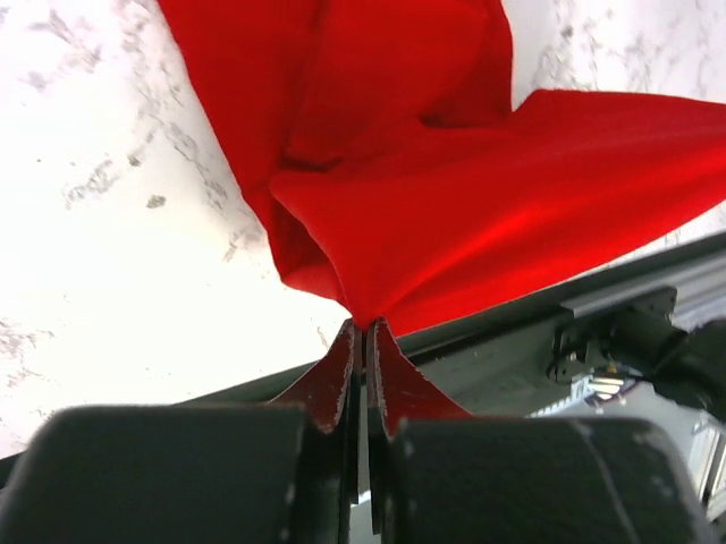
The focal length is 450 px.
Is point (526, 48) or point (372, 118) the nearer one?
Out of point (526, 48) and point (372, 118), closest to the camera is point (372, 118).
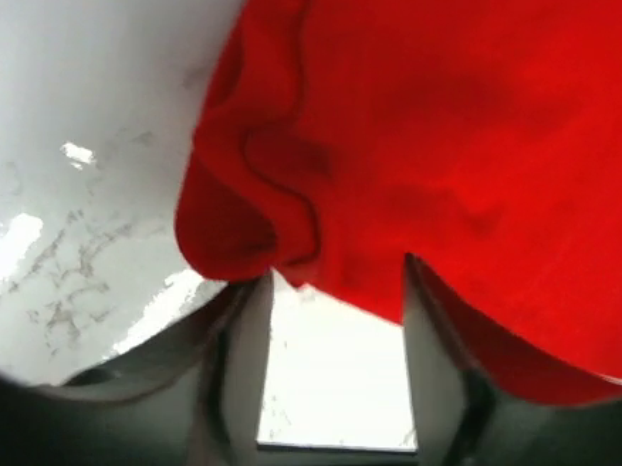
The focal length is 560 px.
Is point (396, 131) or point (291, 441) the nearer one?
Out of point (396, 131) and point (291, 441), closest to the camera is point (396, 131).
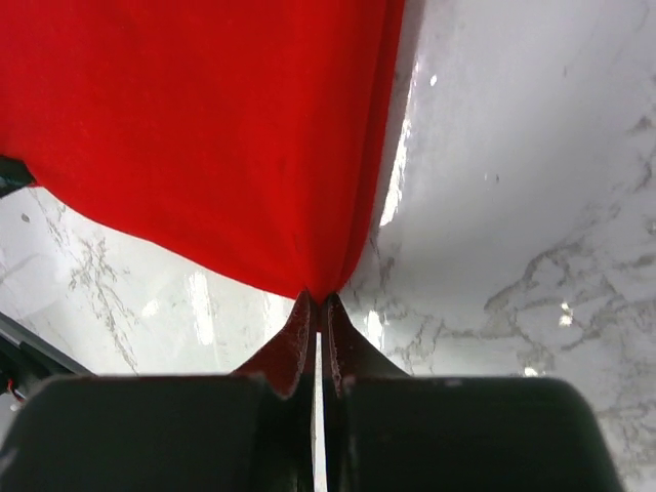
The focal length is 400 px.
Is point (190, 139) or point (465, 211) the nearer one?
Out of point (190, 139) and point (465, 211), closest to the camera is point (465, 211).
